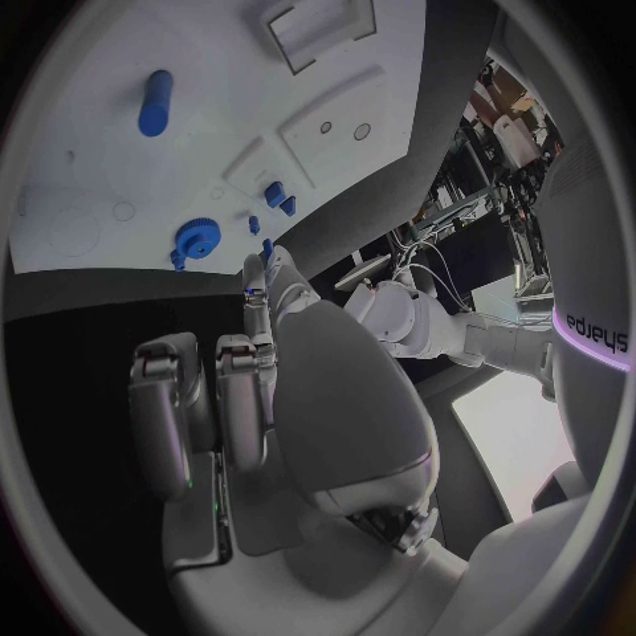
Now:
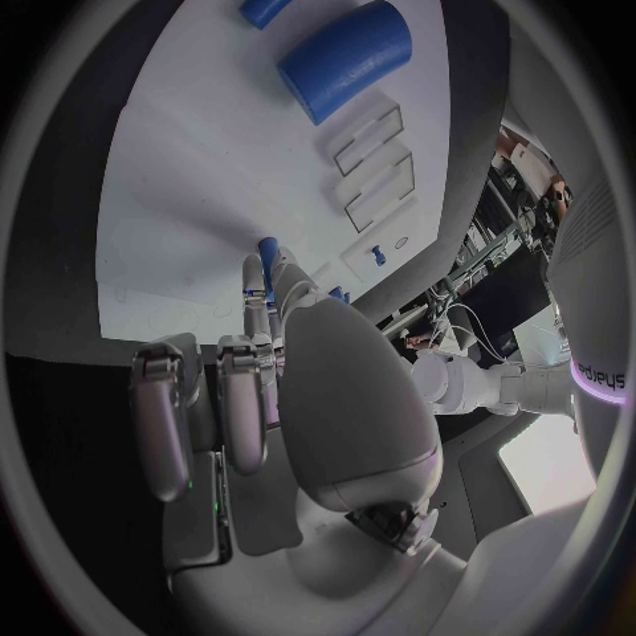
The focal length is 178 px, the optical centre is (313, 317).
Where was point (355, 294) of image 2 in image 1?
[305, 205]
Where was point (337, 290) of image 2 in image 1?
[278, 186]
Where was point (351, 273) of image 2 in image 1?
[297, 166]
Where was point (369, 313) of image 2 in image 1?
[325, 243]
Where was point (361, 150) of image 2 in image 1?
out of view
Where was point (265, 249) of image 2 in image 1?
[157, 81]
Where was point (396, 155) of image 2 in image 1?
out of view
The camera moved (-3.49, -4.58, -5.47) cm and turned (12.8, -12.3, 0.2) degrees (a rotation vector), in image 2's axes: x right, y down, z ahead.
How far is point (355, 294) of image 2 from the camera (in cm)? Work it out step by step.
Same point in image 1: (305, 205)
Lens distortion: too large to triangulate
Depth by eye ≈ 34.6 cm
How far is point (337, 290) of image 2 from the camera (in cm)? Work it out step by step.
Same point in image 1: (278, 186)
Lens distortion: too large to triangulate
Depth by eye ≈ 26.7 cm
